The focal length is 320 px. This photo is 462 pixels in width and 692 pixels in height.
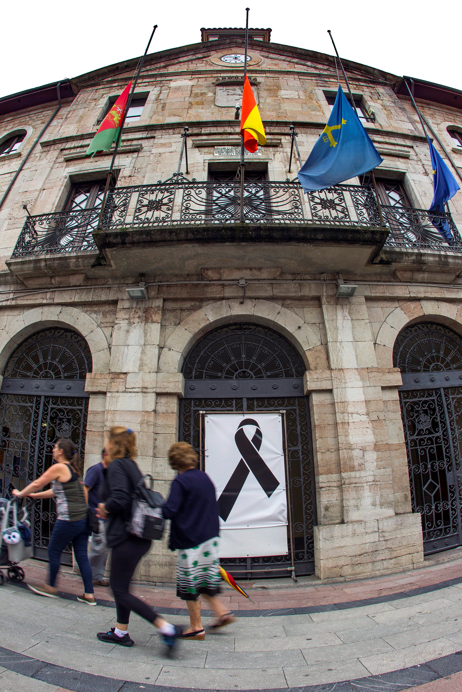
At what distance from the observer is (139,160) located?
8.12 m

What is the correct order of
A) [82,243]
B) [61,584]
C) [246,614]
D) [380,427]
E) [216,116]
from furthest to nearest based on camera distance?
1. [216,116]
2. [82,243]
3. [380,427]
4. [61,584]
5. [246,614]

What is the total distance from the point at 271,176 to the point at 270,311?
12.2 feet

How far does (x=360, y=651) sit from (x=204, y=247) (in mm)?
5526

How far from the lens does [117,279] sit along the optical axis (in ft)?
21.2

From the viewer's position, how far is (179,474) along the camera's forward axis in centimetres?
284

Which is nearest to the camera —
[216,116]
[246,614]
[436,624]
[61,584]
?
[436,624]

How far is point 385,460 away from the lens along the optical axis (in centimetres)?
526

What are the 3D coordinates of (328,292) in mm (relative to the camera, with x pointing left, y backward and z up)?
(-1863, -6211, 1029)

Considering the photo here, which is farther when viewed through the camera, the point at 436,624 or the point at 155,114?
the point at 155,114

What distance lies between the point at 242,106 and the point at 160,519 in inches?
303

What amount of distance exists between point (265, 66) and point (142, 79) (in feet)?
13.2

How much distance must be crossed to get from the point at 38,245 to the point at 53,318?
1.69 m

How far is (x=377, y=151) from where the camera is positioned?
6.98m

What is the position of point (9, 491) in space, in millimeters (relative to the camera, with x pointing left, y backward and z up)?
(4004, -5883, -2646)

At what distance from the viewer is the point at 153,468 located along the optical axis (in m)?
5.28

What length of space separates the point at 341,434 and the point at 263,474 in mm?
1429

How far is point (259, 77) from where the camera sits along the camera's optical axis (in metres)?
10.1

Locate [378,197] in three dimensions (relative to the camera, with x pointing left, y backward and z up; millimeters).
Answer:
(-3178, -6984, 3202)

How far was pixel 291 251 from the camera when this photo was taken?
588 centimetres

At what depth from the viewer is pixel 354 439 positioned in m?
5.28

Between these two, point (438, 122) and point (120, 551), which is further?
point (438, 122)
